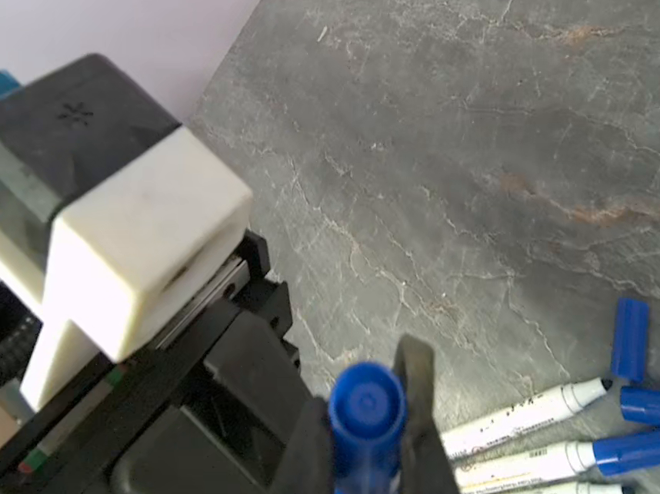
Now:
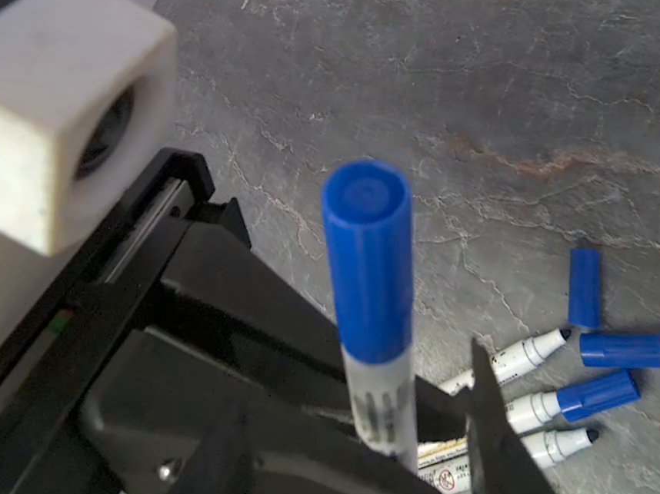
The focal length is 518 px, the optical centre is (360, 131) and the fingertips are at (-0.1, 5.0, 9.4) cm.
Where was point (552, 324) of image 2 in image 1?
[594, 373]
